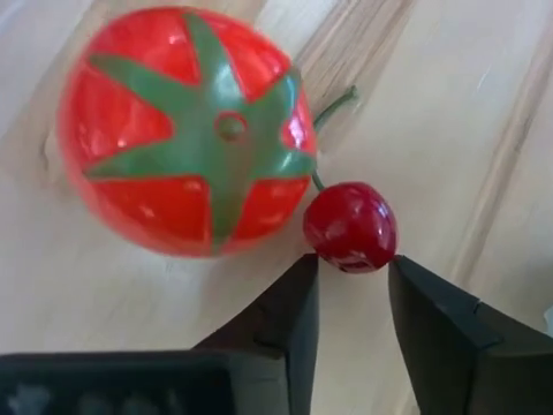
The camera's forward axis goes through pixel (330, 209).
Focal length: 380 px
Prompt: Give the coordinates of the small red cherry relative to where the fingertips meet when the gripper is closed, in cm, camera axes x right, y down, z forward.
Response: (-0.4, -1.3, -0.7)

